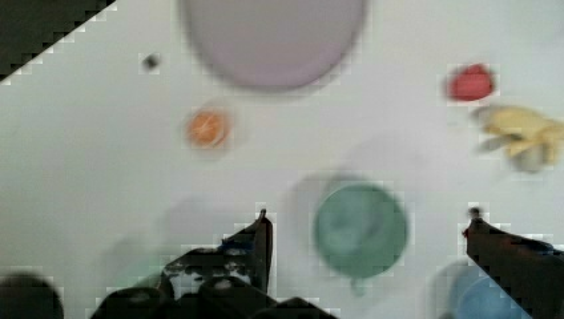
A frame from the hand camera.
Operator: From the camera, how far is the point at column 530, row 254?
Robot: 12.9 centimetres, roughly.
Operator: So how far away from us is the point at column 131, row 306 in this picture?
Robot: 9.3 centimetres, roughly.
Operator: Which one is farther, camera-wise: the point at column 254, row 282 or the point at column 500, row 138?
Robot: The point at column 500, row 138 is the farther one.
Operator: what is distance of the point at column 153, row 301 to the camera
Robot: Approximately 9.4 centimetres.
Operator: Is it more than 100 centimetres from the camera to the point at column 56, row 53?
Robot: No.
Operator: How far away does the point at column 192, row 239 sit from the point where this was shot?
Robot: About 56.1 centimetres.
